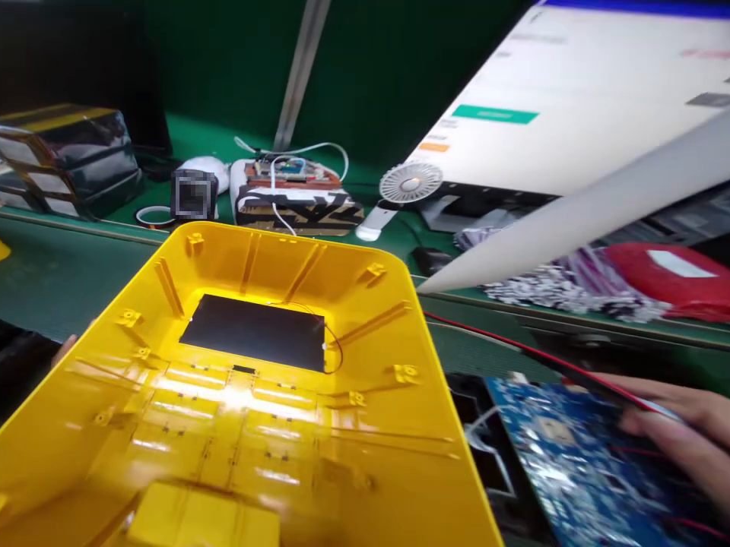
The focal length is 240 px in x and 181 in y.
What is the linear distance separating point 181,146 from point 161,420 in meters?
0.815

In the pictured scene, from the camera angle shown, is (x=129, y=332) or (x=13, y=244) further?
(x=13, y=244)

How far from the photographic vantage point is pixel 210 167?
44.8cm

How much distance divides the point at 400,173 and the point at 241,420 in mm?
526

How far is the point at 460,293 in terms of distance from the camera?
0.563 metres

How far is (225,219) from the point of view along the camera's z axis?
0.555 metres

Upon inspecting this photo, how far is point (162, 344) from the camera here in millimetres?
239

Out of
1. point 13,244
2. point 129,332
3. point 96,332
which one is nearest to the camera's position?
point 96,332

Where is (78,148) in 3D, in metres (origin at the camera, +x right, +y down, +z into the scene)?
(-0.419, -0.272, 0.222)

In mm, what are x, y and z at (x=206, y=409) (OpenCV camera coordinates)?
(-159, 201, 221)

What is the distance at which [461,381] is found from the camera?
246 millimetres

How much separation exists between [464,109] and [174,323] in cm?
63.7

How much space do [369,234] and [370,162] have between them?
96.5 centimetres

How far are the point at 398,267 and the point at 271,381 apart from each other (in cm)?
22.5

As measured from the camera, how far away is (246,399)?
0.820ft

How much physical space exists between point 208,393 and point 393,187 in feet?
1.692

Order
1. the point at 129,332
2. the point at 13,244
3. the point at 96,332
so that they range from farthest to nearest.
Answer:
the point at 13,244 > the point at 129,332 > the point at 96,332

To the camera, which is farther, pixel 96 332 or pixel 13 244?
pixel 13 244

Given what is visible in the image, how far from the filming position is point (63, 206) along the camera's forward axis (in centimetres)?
24.8

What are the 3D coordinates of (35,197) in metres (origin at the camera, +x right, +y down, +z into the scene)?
(-0.565, -0.192, 0.222)

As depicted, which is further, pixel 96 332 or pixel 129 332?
pixel 129 332

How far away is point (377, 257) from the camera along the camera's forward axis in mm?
290

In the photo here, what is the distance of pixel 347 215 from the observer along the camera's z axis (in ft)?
1.653
